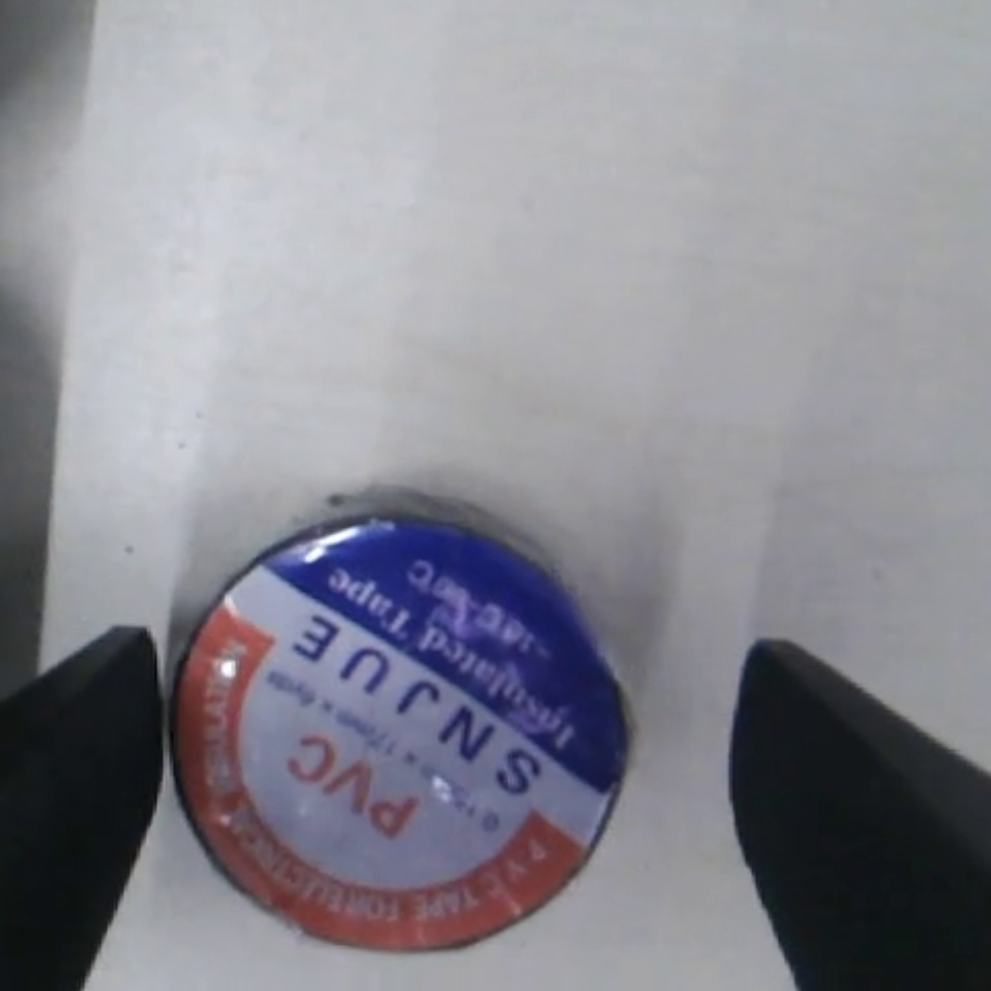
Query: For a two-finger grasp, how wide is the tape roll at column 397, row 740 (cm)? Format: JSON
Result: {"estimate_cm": 5.0}
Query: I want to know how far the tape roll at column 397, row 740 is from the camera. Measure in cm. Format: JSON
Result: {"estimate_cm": 11.7}
